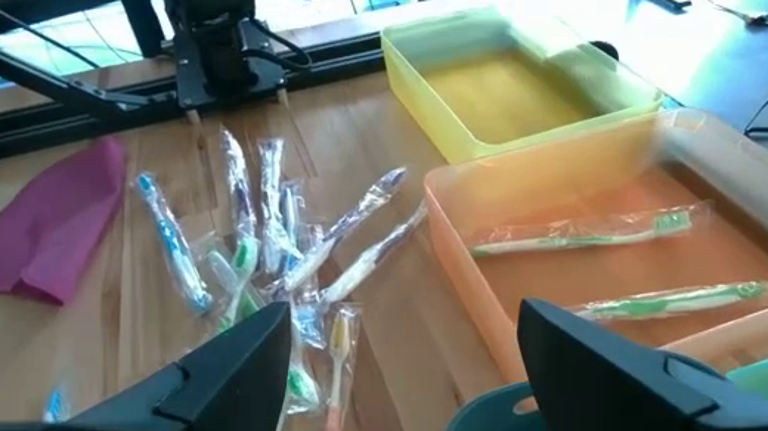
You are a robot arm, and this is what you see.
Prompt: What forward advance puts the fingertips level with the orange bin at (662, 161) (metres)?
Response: 0.333 m in the pointing direction.

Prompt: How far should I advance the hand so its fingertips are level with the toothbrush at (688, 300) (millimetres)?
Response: 197 mm ahead.

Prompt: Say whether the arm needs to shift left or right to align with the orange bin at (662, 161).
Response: Going by the photo, right.

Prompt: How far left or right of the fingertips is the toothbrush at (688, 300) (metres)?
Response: Best guess: 0.212 m right.

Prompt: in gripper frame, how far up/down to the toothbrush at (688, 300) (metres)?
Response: Move 0.104 m down.

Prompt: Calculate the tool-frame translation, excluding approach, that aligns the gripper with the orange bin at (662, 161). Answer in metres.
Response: You'd move 0.256 m right and 0.035 m down.

